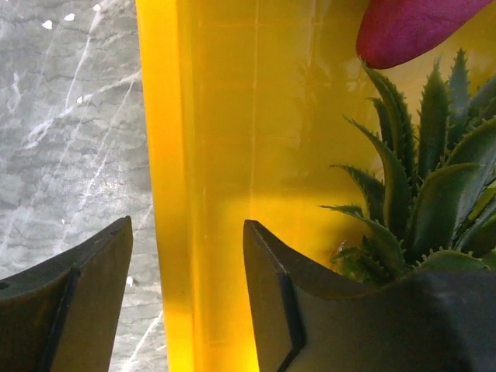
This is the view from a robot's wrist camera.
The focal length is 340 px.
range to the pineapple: 13.5 centimeters
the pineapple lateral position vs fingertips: 10.4 centimeters to the right
